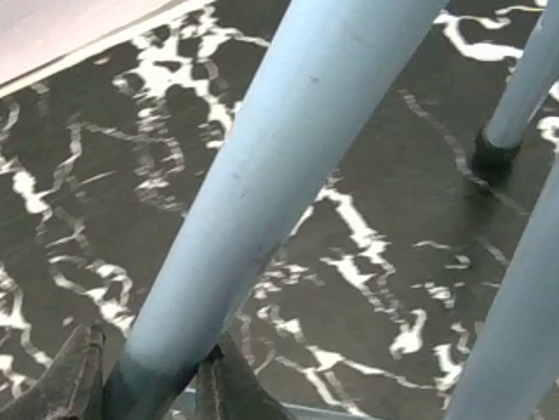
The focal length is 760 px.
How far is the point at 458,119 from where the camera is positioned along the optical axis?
38.0 cm

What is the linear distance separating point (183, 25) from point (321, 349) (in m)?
0.209

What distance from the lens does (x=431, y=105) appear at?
0.385m

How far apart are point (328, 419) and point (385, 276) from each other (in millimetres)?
70

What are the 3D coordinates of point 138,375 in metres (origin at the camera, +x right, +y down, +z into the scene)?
(-0.022, 0.026, 0.115)

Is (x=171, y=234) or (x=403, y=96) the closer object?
(x=171, y=234)

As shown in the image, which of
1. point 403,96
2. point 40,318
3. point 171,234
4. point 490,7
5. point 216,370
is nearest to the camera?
point 216,370

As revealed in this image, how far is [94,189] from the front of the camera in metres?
0.366

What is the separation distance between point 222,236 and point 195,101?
12.22 inches

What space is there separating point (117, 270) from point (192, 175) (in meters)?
0.062

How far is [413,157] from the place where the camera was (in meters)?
0.368

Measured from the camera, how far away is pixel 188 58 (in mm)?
413

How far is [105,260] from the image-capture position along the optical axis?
1.124ft

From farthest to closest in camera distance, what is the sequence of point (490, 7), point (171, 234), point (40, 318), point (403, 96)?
1. point (490, 7)
2. point (403, 96)
3. point (171, 234)
4. point (40, 318)

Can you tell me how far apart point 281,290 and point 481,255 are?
87 mm

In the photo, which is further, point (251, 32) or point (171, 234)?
point (251, 32)

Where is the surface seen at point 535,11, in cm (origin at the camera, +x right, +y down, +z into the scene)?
(13.2, -10.3, 41.8)

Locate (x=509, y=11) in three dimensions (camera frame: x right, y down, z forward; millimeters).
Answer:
(119, -104, 419)

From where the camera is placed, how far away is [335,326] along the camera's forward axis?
12.59 inches

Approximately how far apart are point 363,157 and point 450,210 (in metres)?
0.048

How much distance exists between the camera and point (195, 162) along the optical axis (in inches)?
14.69

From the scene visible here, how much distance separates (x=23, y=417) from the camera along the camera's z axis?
0.304 feet

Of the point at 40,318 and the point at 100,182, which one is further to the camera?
the point at 100,182
